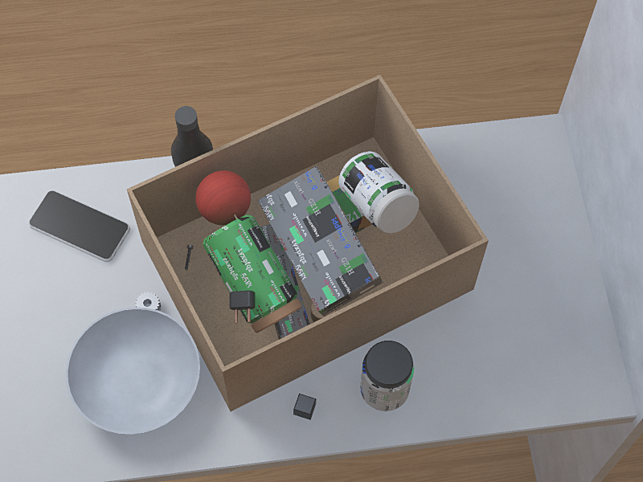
Operator: Estimate depth: the charger at pixel (242, 302). I need it in metres.
Robot: Approx. 1.65 metres
Operator: Estimate depth: the phone at pixel (79, 226). I need it in metres.
Robot: Approx. 1.84 metres
Operator: Estimate depth: the jar at pixel (387, 375). I need it in metres.
Robot: Approx. 1.64 metres
